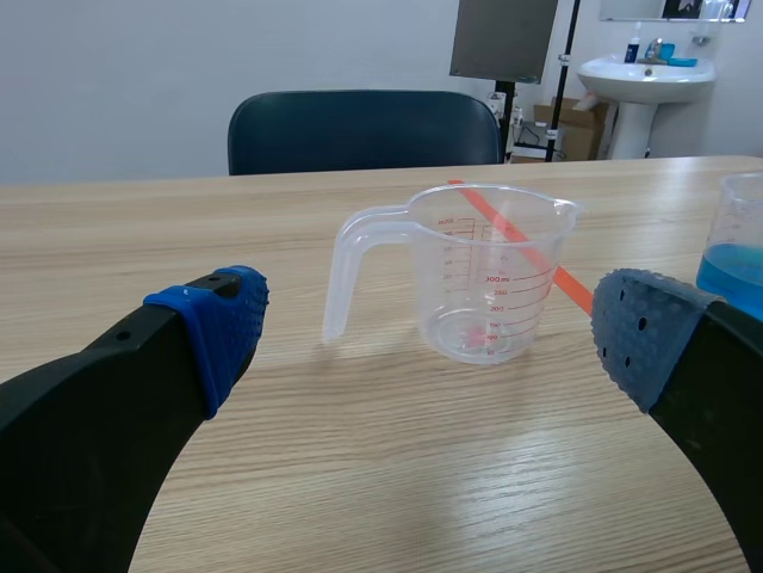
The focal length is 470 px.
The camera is 18.0 centimetres above the work surface.
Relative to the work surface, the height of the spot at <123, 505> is 11.1 centimetres.
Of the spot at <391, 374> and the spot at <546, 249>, the spot at <391, 374> is lower.
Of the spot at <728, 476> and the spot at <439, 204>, the spot at <439, 204> is lower.
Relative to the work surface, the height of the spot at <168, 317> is 13.2 centimetres.
